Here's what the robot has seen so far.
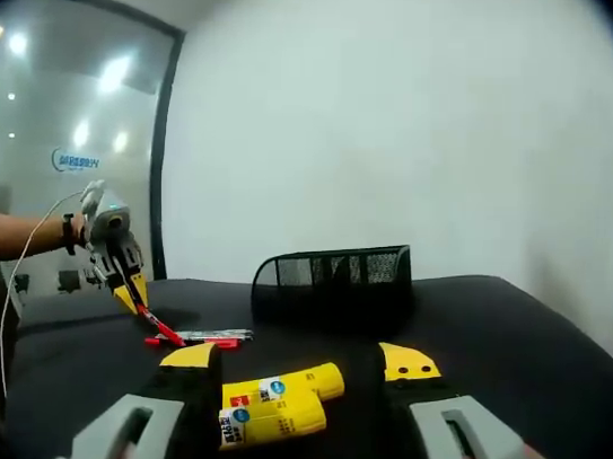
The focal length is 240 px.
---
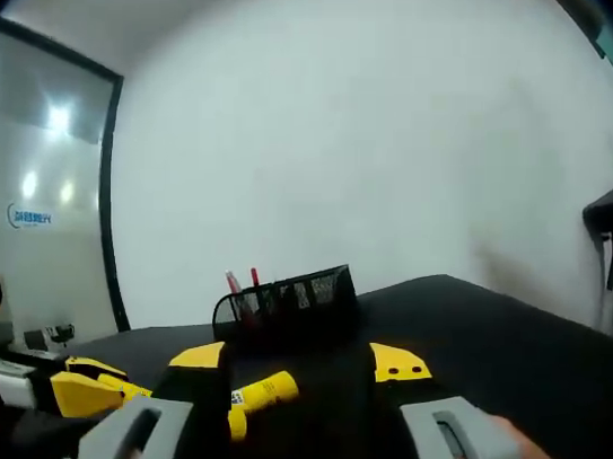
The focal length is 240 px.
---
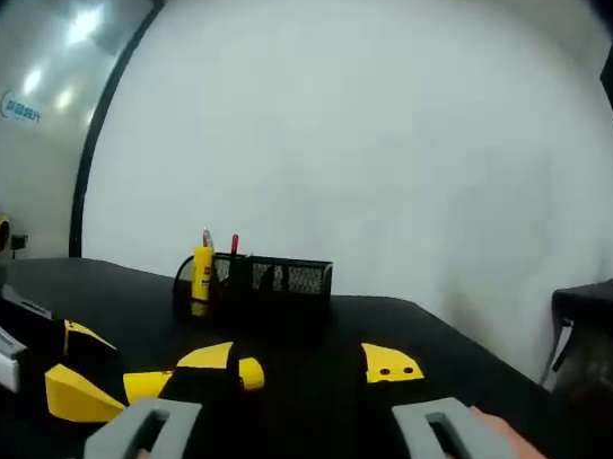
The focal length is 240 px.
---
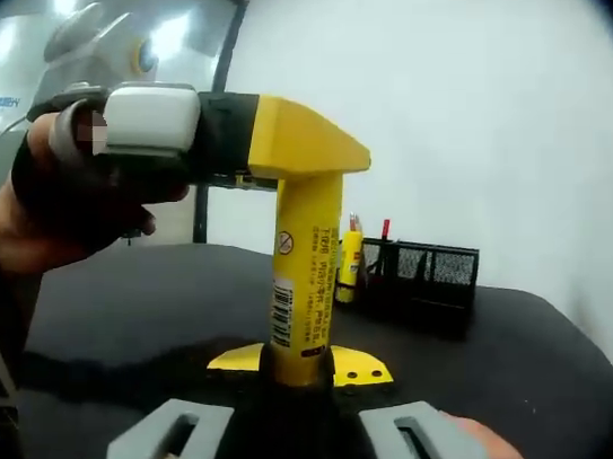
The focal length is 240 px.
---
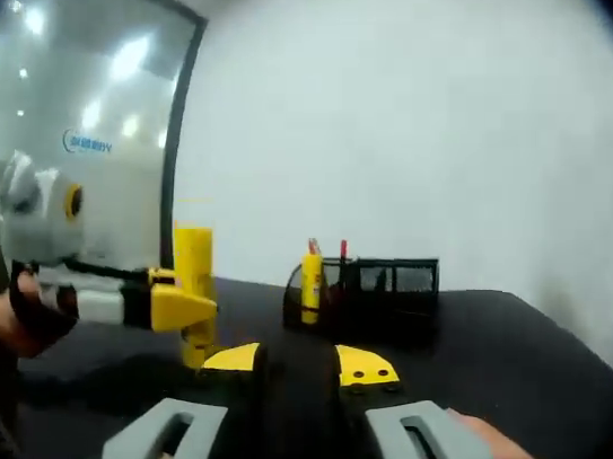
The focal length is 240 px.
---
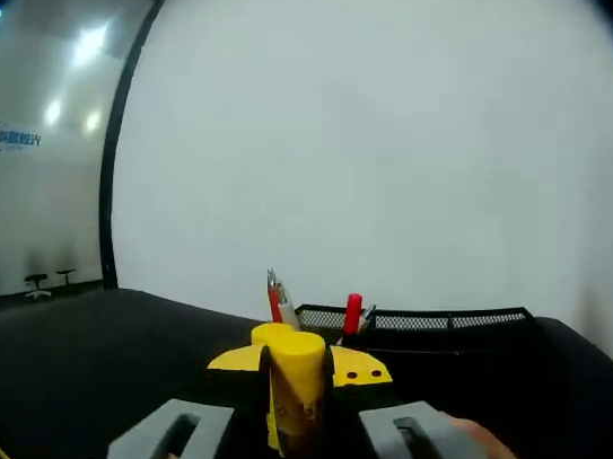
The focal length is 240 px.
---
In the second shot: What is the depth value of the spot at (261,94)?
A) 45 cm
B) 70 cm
B

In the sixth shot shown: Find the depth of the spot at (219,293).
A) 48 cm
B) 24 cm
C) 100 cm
A

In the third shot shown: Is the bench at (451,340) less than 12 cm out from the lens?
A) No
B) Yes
A

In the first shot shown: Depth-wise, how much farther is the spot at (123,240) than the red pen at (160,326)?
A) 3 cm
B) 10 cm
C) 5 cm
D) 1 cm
C

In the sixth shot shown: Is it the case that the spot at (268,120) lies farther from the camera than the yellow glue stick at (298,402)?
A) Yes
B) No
A

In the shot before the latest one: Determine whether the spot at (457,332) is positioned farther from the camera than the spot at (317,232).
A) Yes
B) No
B

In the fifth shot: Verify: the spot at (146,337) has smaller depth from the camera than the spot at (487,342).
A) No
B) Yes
A

